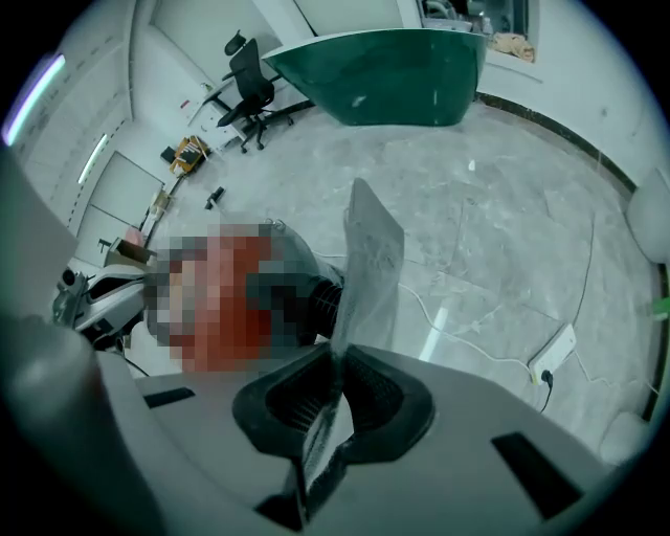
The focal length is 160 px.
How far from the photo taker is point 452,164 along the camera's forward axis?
52.5cm

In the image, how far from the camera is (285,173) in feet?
3.00

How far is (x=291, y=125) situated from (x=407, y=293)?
1784 millimetres

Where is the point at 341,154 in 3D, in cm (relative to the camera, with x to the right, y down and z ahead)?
(3.3, -64.1, 77.8)

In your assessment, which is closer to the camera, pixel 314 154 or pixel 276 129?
pixel 314 154

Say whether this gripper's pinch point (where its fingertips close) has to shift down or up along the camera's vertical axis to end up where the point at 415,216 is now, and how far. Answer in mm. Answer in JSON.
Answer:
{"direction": "up", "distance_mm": 243}

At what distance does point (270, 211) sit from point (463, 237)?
91.4 centimetres

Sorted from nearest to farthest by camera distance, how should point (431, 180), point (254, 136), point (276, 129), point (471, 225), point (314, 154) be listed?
1. point (471, 225)
2. point (431, 180)
3. point (314, 154)
4. point (276, 129)
5. point (254, 136)

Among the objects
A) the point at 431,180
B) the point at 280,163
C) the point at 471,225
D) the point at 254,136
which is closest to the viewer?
the point at 471,225

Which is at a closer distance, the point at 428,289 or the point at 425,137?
the point at 428,289

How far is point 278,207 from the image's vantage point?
2.681ft

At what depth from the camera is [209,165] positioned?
6.582 ft

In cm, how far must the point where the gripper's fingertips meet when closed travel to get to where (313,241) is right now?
58.1

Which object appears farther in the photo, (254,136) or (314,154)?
(254,136)

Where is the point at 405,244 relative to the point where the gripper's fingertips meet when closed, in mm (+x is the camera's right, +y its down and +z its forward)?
(244, -135, 405)

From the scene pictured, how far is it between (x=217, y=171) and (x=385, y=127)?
7.052 ft

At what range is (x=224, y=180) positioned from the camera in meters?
1.36

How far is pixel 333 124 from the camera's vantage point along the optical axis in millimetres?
940

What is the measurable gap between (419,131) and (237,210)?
1265 mm

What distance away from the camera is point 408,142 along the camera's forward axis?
642 mm

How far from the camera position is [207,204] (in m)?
1.17

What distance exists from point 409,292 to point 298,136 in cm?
139.0

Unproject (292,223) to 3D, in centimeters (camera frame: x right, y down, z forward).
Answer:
(-20.9, -21.7, 73.6)

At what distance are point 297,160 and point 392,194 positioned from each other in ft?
2.32

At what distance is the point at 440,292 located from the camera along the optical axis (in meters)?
0.43

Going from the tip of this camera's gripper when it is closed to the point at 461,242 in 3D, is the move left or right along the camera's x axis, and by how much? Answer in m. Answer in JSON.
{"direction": "right", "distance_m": 0.421}

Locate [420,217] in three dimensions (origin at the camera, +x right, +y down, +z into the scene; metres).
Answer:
(0.305, -0.185, 0.519)
